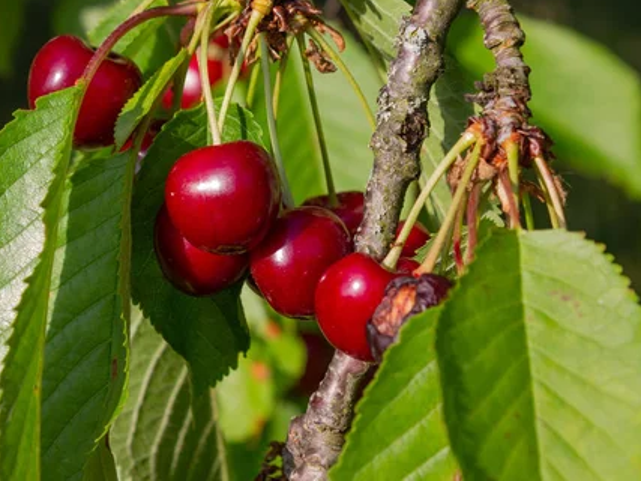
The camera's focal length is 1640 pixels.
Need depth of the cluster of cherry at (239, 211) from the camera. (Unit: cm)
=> 30.5 cm.
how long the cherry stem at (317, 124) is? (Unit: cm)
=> 3.7 cm.
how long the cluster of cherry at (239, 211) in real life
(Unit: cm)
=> 8.0 cm.
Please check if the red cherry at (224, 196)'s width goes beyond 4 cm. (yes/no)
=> No.
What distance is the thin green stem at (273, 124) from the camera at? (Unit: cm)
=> 33.6 cm.
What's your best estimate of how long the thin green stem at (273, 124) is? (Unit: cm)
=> 3.6 cm.
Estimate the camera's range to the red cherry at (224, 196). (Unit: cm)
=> 30.0 cm.
